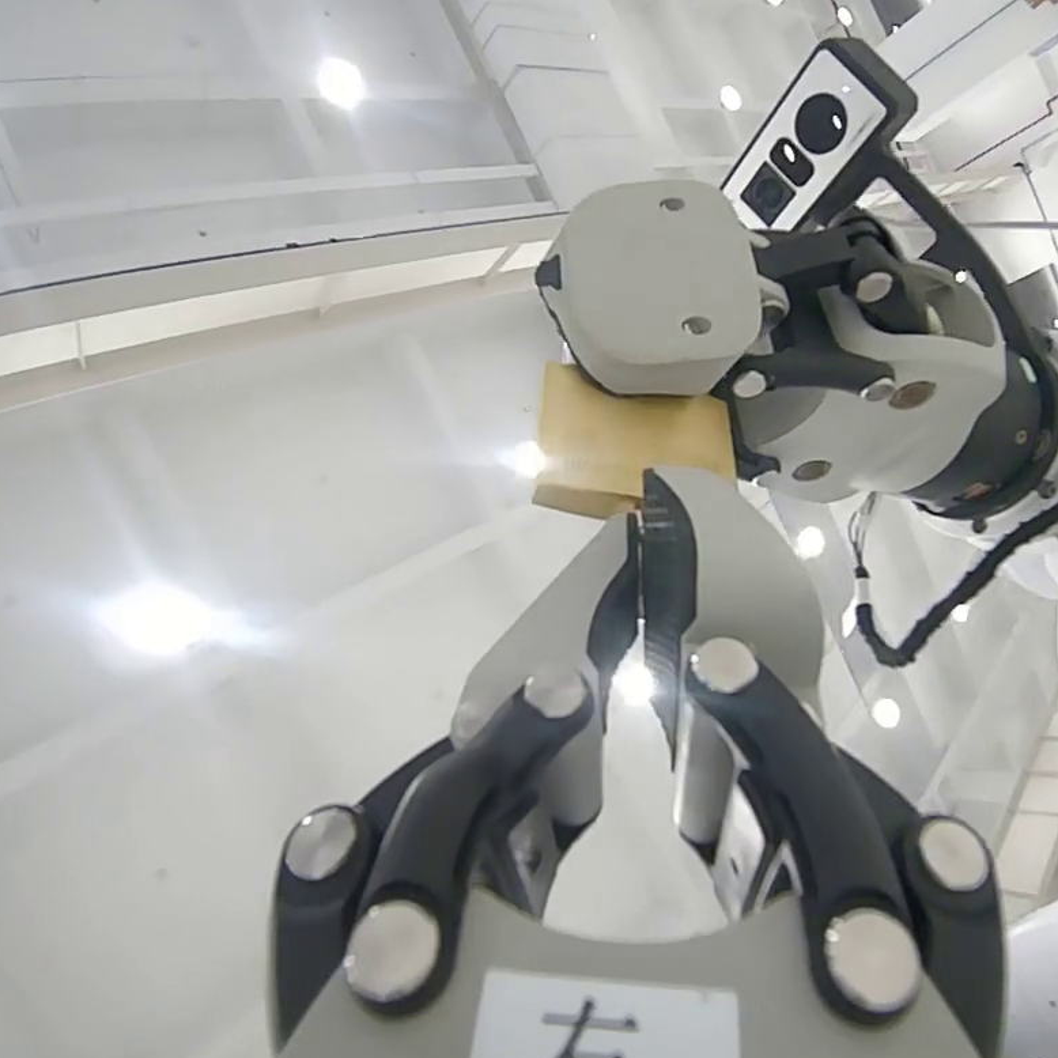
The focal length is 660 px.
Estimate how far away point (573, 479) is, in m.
0.14
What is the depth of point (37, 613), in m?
1.89
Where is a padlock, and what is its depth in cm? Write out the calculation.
Location: (604, 446)
Edge pixels: (538, 435), (734, 463)
Size in the image = sqrt((734 - 538)^2 + (463 - 435)^2) = 198 px
Actual size ≈ 4.4 cm
Depth = focal length * actual size / size in the image = 660 * 4.4 / 198 = 14.7 cm
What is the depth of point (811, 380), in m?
0.15
